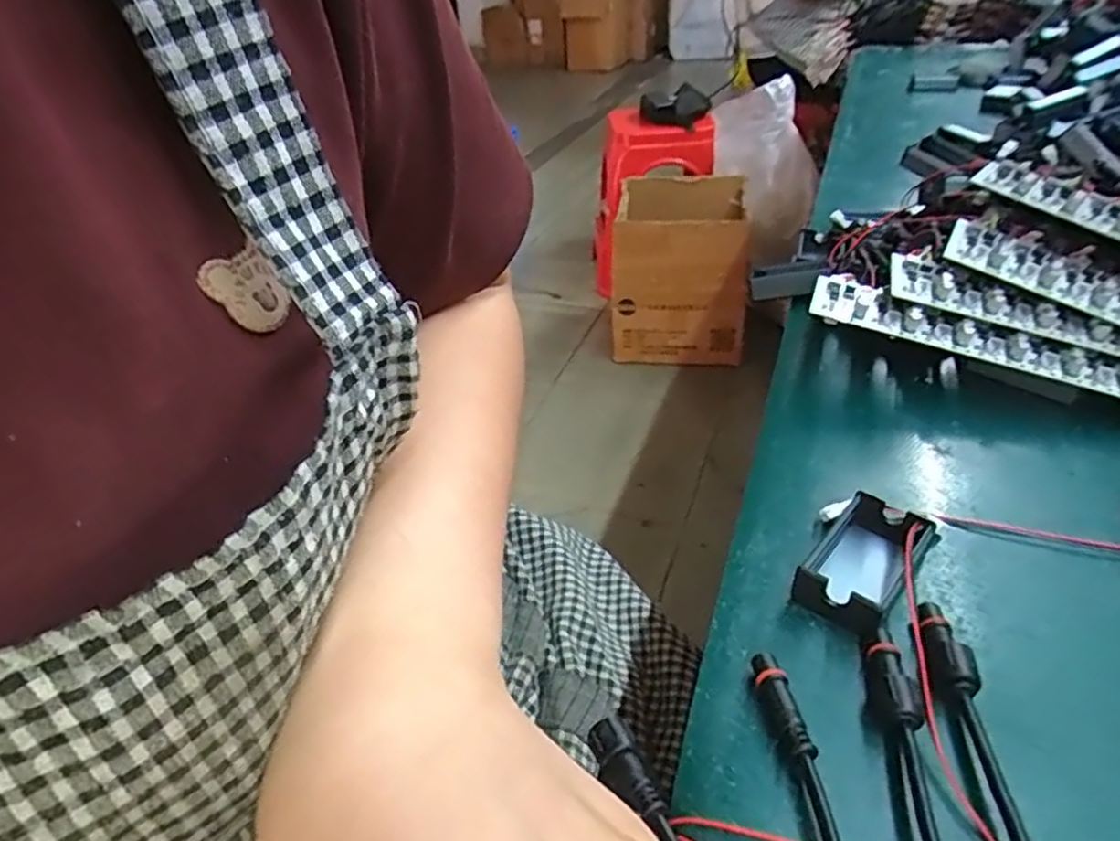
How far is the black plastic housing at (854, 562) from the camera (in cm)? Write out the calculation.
Edge pixels: (910, 512), (838, 625)
True span ≈ 4.9 cm
Span in pixels = √((910 - 838)² + (625 - 512)²) = 134 px
Focal length ≈ 700 px
Distance = focal length · true span / span in pixels = 700 · 4.9 / 134 = 25.6 cm
